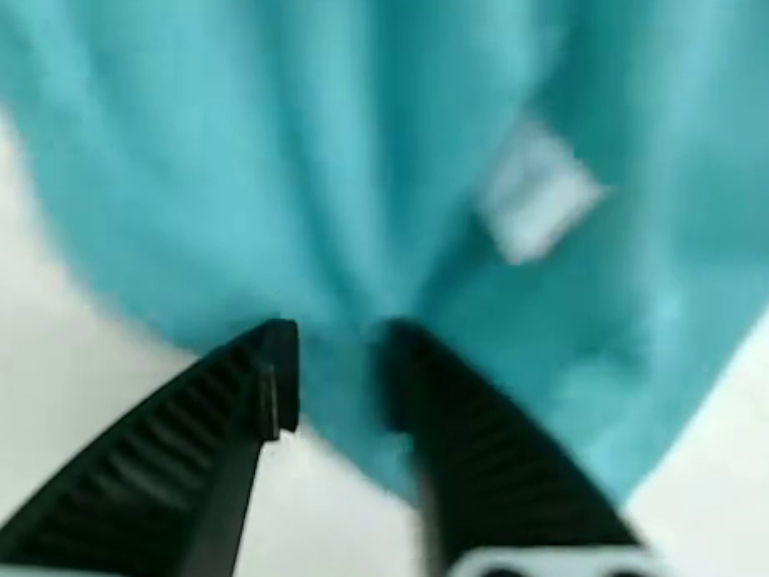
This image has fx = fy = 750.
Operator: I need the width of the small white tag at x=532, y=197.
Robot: around 19 mm
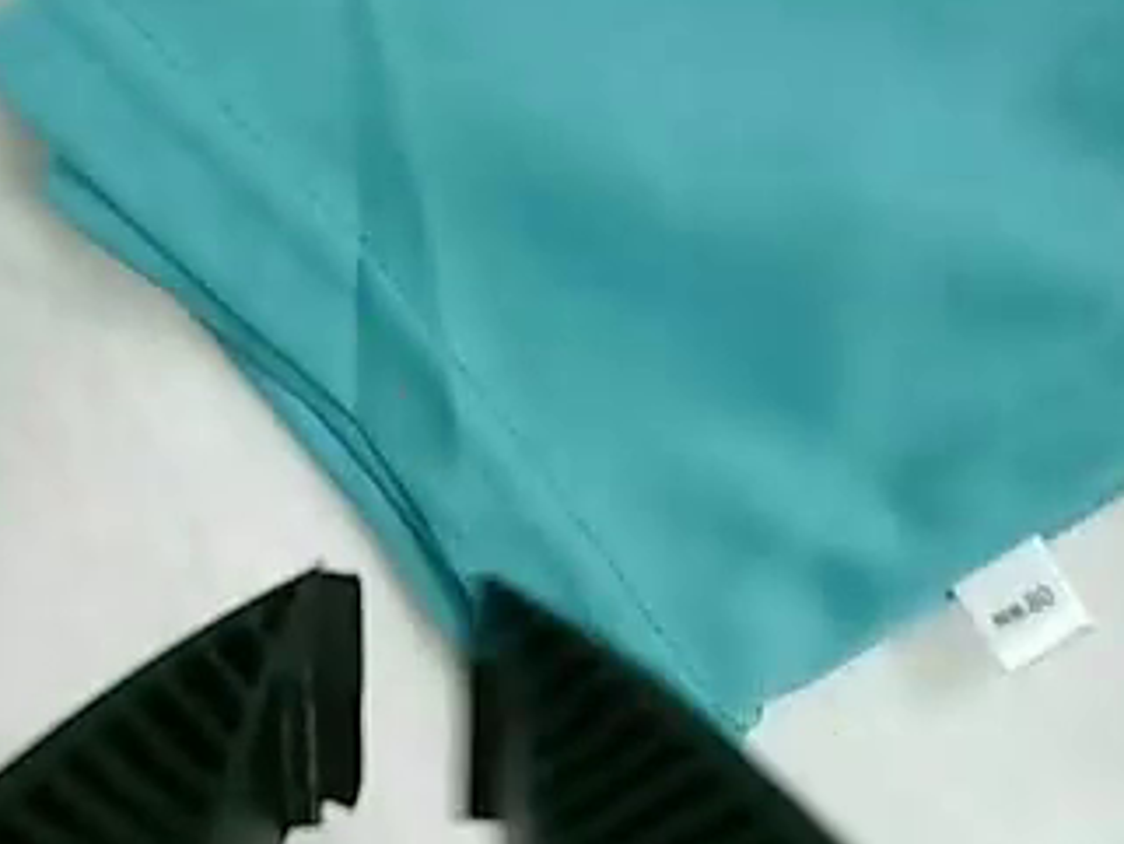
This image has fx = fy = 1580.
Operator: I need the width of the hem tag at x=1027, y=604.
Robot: around 14 mm
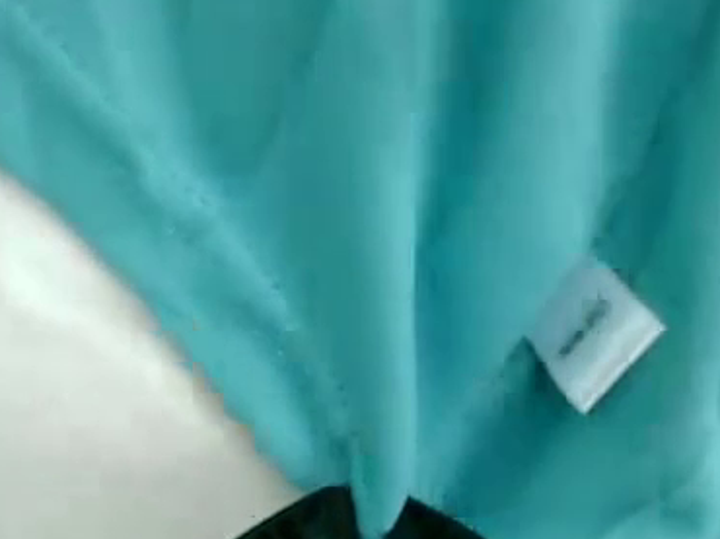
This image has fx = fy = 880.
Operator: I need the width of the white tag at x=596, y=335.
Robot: around 17 mm
